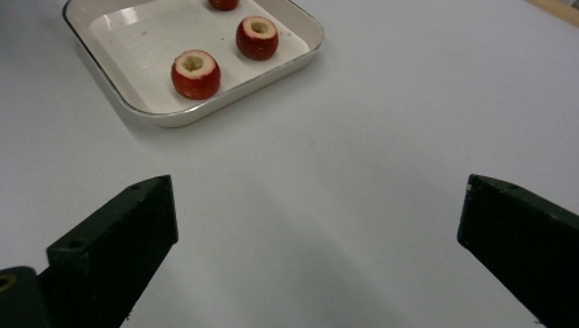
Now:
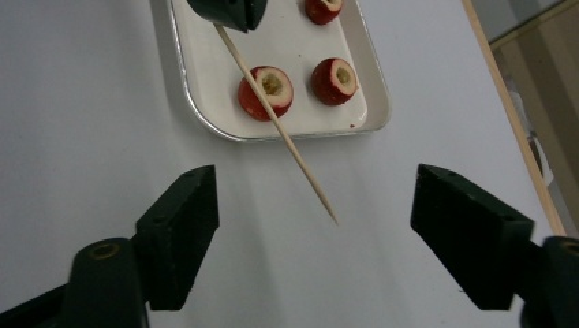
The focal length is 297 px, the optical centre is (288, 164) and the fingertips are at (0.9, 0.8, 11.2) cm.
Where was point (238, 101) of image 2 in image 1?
[177, 93]
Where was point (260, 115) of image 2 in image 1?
[197, 91]
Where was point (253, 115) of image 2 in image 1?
[194, 96]
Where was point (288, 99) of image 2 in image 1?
[212, 65]
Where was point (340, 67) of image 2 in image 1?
[253, 22]
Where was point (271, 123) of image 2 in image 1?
[215, 96]
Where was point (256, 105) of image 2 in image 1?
[187, 84]
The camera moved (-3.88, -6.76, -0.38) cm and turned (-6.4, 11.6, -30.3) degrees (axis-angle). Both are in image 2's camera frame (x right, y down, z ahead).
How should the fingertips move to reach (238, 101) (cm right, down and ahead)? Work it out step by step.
Match in image 1: (177, 93)
Lens distortion: small
With the camera's turn undone = (177, 93) rotated by (6.4, -11.6, 30.3) degrees = (168, -20)
Disparity in y = -20 − 101 = -121 px
Pixels from centre = -20 − 164 = -184 px
Depth = (focal length × move down − pixels from centre × move ahead) / disparity = (297 × (-6.76) − (-184) × (-0.38)) / (-121) = (-2007.72 − 69.92) / (-121) = -2077.64 / (-121) = 17.2 cm
Right of the camera = (x − centre x) × depth / focal length = (238 − 288) × 17.2 / 297 = -2.9 cm
Down from the camera = (y − centre y) × depth / focal length = (101 − 164) × 17.2 / 297 = -3.6 cm
From the fingertips = (right, down, depth) − fingertips = (-2.9, -3.6, 17.2) − (0.9, 0.8, 11.2) = (-3.8, -4.4, 6.0) cm
Would closing now pinch that exact spot? no
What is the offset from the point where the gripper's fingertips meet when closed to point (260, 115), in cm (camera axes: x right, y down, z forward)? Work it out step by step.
Match in image 1: (197, 91)
Lens distortion: small
With the camera's turn undone = (197, 91) rotated by (6.4, -11.6, 30.3) degrees = (190, -8)
Disparity in y = -8 − 115 = -123 px
Pixels from centre = -8 − 164 = -172 px
Depth = (focal length × move down − pixels from centre × move ahead) / disparity = (297 × (-6.76) − (-172) × (-0.38)) / (-123) = (-2007.72 − 65.36) / (-123) = -2073.08 / (-123) = 16.9 cm
Right of the camera = (x − centre x) × depth / focal length = (260 − 288) × 16.9 / 297 = -1.6 cm
Down from the camera = (y − centre y) × depth / focal length = (115 − 164) × 16.9 / 297 = -2.8 cm
From the fingertips = (right, down, depth) − fingertips = (-1.6, -2.8, 16.9) − (0.9, 0.8, 11.2) = (-2.5, -3.6, 5.7) cm
Would closing now pinch that exact spot? no
